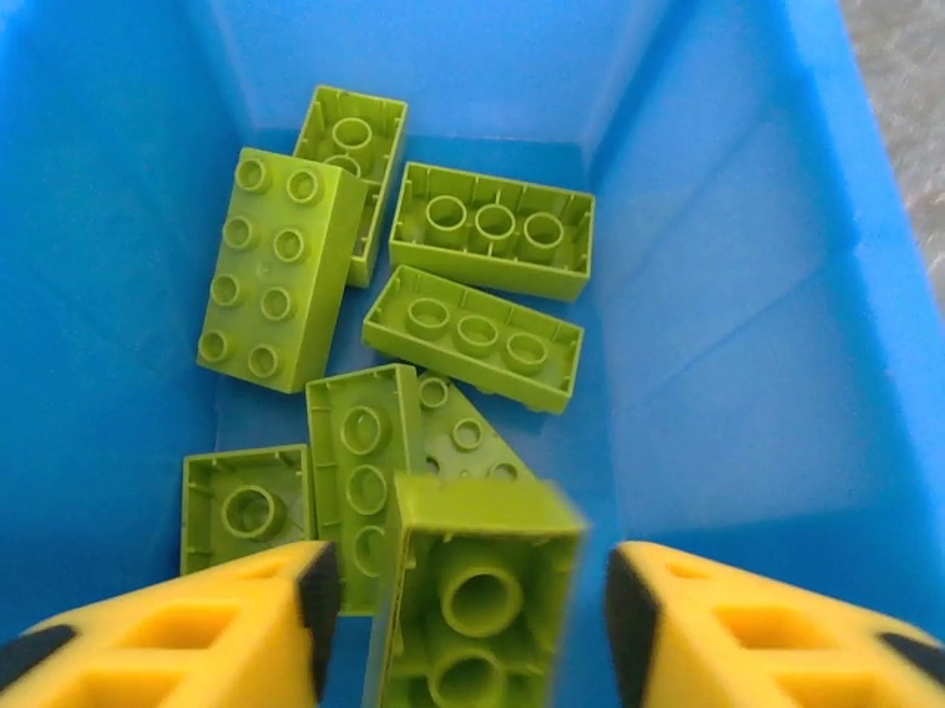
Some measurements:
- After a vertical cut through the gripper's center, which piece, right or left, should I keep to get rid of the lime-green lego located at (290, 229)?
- right
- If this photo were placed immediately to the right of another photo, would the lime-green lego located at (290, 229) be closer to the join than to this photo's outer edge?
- yes
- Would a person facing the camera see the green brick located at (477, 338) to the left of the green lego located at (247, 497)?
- yes
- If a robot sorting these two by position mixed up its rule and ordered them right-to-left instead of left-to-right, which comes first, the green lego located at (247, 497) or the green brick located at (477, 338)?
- the green brick
